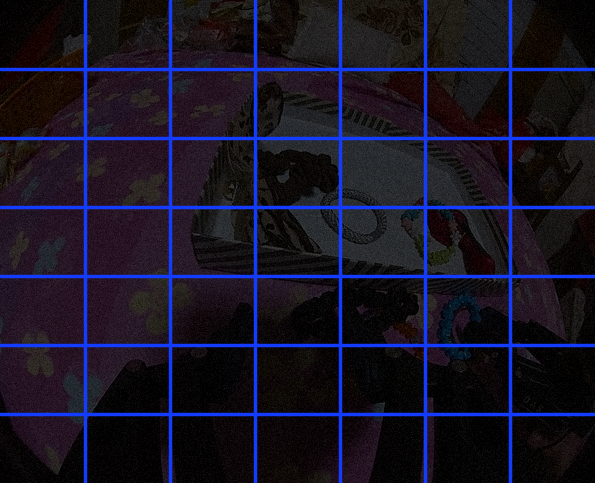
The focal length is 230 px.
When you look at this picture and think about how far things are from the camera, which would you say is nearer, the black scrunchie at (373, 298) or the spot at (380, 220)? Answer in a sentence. The black scrunchie at (373, 298) is in front.
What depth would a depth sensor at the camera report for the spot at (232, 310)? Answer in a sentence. That's 13 cm.
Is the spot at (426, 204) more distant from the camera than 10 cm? Yes
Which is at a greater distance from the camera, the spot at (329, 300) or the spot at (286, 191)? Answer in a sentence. The spot at (286, 191) is further.
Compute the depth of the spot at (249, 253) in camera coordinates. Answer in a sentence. It's about 11 cm away.
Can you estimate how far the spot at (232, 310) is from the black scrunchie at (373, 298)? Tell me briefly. Somewhere around 9 cm.
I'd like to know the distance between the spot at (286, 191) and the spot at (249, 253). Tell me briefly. Around 7 cm.
